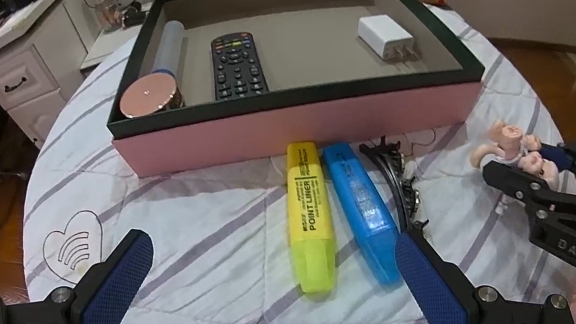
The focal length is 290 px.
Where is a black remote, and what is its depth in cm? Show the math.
Location: (237, 68)
Edge pixels: (213, 69), (259, 61)
Span in the image = √((259 - 213)² + (69 - 61)²) = 47 px
Real span ≈ 4.2 cm
Distance from the camera = focal length × real span / span in the image = 290 × 4.2 / 47 = 25.9 cm
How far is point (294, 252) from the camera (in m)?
0.161
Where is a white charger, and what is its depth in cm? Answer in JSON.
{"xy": [380, 32], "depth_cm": 26.0}
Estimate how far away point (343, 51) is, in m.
0.280
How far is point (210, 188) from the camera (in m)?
0.201
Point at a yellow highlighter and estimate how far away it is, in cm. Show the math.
Location: (311, 230)
Edge pixels: (289, 220), (330, 215)
Span in the image = √((330 - 289)² + (220 - 215)²) = 41 px
Real span ≈ 2.5 cm
Distance from the camera = focal length × real span / span in the image = 290 × 2.5 / 41 = 17.7 cm
